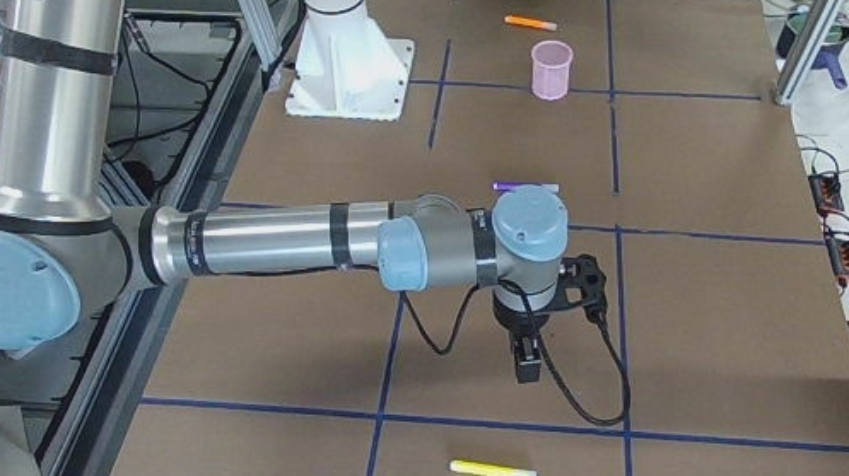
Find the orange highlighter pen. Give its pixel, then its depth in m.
(511, 19), 1.612 m
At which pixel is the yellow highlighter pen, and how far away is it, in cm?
(467, 468), 97.0 cm
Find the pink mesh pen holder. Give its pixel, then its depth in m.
(550, 72), 1.417 m
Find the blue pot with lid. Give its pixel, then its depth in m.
(839, 33), 1.634 m
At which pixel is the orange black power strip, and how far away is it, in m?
(844, 249), 1.294 m
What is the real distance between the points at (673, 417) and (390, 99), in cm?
90.2
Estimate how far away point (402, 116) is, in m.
1.413
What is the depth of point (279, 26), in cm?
139.1
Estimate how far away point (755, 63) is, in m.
1.523
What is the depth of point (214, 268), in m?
0.738
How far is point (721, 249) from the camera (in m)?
1.216
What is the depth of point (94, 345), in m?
1.881
